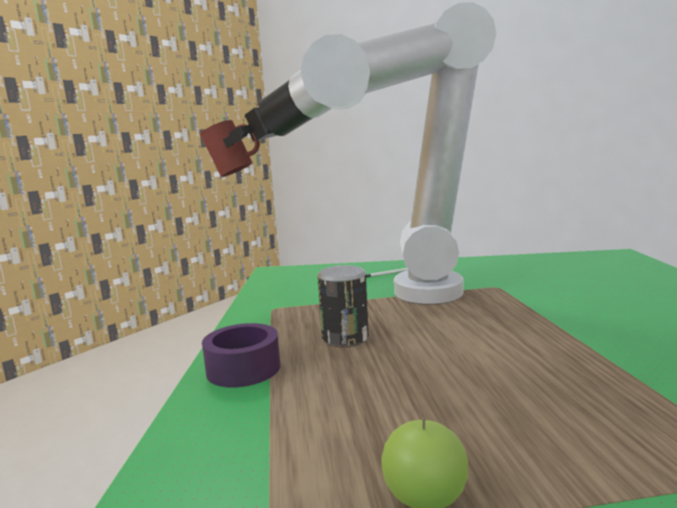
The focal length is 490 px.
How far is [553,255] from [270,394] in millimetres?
842

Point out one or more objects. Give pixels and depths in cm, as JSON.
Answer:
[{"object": "can", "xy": [343, 306], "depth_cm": 71.4}, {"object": "mug", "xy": [226, 154], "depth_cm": 89.7}]

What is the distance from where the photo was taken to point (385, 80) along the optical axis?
76.3cm

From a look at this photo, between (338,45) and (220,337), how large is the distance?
1.469 feet

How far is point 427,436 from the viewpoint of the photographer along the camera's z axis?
0.403 m

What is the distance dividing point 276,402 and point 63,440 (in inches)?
80.34

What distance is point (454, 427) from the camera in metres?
0.525

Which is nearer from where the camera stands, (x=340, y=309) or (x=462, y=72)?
(x=340, y=309)

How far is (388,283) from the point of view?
40.68 inches

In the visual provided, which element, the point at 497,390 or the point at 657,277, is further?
the point at 657,277

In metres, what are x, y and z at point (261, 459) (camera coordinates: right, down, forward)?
(-0.078, 0.206, 0.492)

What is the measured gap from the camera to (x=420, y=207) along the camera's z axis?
34.79 inches

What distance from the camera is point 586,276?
3.292 feet

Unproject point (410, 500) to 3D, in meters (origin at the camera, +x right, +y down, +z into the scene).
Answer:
(0.058, 0.198, 0.393)

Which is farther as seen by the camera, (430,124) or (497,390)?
(430,124)

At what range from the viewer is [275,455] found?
1.621ft

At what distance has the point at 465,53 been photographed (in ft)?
2.592

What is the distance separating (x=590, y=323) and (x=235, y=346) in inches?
21.75
